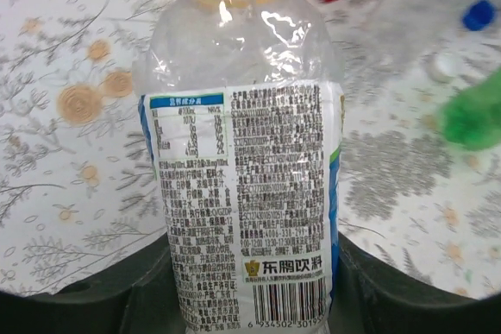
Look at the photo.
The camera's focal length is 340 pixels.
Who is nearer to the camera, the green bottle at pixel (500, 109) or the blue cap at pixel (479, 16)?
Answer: The green bottle.
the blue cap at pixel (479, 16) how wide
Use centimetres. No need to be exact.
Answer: Roughly 3 cm.
